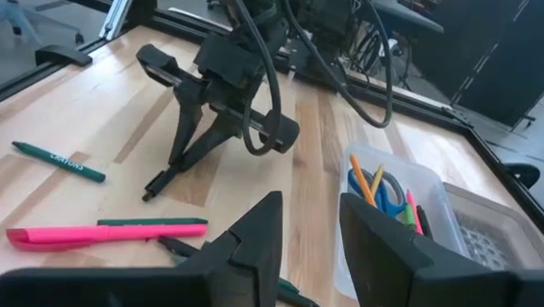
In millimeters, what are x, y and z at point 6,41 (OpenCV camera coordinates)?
(-1560, -655, 1874)

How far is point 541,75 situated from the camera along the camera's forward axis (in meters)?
3.340

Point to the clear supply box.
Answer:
(396,211)

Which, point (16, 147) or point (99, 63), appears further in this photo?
point (99, 63)

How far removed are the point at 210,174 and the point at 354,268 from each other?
266 millimetres

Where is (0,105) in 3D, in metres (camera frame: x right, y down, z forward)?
(-0.277, -0.049, 0.327)

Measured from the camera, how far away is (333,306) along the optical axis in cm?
26.0

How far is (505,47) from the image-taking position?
3301 mm

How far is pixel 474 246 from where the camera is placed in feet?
1.208

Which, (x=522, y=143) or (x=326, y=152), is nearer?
(x=326, y=152)

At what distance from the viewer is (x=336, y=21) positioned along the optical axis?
1.802ft

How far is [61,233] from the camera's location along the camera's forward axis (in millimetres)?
230

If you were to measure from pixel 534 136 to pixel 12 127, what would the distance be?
490.3 centimetres

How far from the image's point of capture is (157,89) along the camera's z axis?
440 mm

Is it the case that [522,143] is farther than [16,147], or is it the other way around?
[522,143]

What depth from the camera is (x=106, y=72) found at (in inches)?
17.14

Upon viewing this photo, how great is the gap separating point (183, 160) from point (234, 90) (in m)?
0.089

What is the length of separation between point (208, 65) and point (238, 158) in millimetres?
123
